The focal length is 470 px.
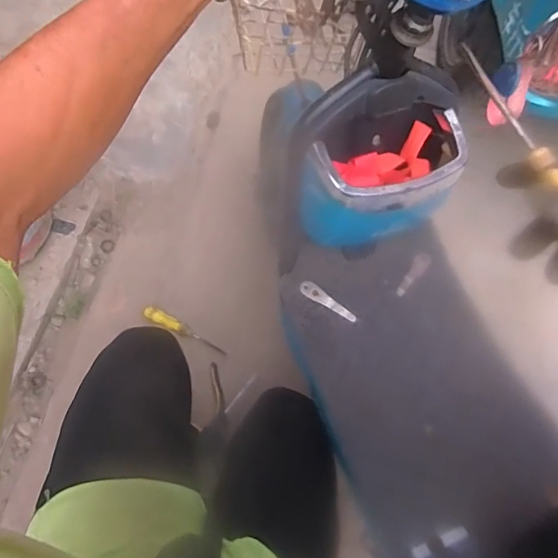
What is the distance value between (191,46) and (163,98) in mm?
270

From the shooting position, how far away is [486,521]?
24.04 inches

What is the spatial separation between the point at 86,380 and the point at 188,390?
0.161m

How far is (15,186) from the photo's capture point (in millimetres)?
277

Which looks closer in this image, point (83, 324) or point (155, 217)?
point (83, 324)

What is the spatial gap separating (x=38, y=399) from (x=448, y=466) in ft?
2.585

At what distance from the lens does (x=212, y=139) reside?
4.156ft

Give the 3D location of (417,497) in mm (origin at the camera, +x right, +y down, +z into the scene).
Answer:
(170, 270, 623)

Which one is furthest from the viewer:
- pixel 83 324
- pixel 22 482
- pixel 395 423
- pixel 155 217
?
pixel 155 217

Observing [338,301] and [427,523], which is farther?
[338,301]

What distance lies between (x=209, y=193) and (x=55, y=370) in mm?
546

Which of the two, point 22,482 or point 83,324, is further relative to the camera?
point 83,324

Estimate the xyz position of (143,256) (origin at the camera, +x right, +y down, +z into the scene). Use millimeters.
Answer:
(-328, -57, 1100)

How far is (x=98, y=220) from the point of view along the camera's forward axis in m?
1.156

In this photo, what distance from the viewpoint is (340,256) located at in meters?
0.770

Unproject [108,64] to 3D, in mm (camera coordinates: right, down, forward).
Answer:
(-109, -136, 279)

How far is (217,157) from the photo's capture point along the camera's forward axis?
1.223 metres

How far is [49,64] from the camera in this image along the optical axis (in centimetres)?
26.3

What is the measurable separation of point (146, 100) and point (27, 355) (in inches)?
31.15

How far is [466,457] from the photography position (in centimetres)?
64.2

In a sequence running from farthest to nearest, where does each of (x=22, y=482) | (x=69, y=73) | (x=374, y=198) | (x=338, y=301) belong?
1. (x=22, y=482)
2. (x=338, y=301)
3. (x=374, y=198)
4. (x=69, y=73)

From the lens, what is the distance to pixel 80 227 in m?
1.133

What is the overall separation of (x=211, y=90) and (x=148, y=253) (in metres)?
0.607
